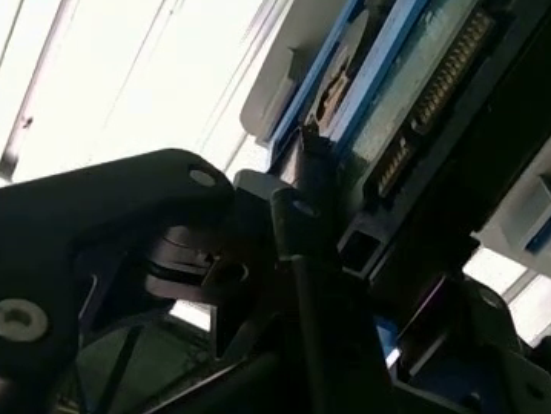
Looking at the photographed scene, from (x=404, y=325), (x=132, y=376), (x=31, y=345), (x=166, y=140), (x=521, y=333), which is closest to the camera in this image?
(x=31, y=345)

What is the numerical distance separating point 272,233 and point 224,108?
0.20m

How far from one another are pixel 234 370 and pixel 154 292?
0.03m

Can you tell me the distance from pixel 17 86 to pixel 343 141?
22.2 cm

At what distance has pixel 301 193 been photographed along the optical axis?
126 millimetres

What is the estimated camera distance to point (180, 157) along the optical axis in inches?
4.45

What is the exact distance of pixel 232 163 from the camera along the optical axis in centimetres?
32.3

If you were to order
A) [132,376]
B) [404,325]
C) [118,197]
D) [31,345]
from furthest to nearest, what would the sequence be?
[132,376], [404,325], [118,197], [31,345]

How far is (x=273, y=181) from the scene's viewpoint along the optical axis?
0.13 meters

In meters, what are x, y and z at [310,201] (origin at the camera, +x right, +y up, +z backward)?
(0.007, 0.001, -0.123)

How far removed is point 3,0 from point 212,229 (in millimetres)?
240

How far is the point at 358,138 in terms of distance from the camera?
0.14 metres

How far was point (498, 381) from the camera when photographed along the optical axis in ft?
0.30

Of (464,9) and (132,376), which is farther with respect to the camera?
(132,376)

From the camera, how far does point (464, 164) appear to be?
10.8cm

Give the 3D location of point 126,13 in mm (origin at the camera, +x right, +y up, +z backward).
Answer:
(-68, 89, -290)

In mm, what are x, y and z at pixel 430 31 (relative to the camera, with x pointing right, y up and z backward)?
(33, 37, -127)

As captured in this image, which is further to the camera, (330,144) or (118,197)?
(330,144)

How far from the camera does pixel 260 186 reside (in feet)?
0.41

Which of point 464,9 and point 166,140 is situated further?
point 166,140

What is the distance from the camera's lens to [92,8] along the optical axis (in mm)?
291

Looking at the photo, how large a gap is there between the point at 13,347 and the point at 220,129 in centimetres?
25.4

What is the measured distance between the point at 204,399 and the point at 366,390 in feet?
0.07
